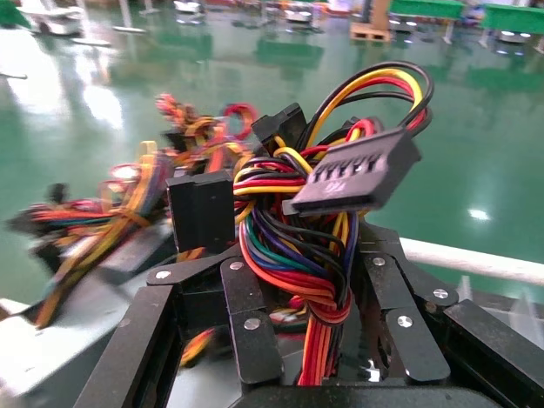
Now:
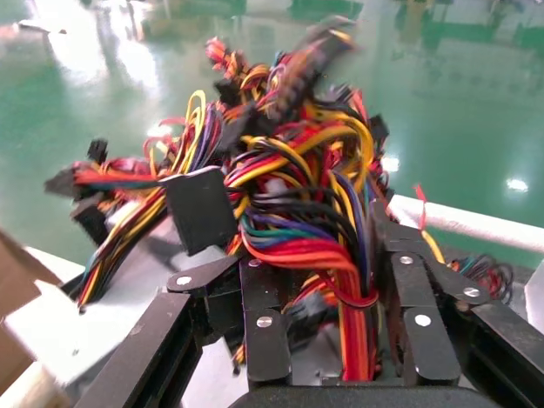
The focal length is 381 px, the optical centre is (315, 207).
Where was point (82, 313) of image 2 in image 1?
[38, 335]
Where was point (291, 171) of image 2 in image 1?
moved
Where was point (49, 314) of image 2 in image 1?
[6, 336]
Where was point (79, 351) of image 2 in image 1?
[32, 368]
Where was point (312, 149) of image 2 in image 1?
moved
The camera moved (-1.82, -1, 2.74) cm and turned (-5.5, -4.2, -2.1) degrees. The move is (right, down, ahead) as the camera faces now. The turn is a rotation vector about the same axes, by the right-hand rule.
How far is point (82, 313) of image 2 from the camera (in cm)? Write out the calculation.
In image 1: (38, 335)
Lens distortion: small
Without the rotation = (38, 335) rotated by (5.5, 4.2, 2.1) degrees = (81, 282)
Shift in y = 282 - 313 = -31 px
Pixels from centre = 282 - 207 = 75 px
Depth = (focal length × move down - pixels from centre × move ahead) / shift = (381 × (-1) - 75 × 2.74) / (-31) = (-381 - 205.5) / (-31) = -586.5 / (-31) = 18.9 cm
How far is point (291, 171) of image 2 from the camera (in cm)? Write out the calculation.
In image 1: it moved, so can't triangulate
Estimated depth ≈ 14.3 cm
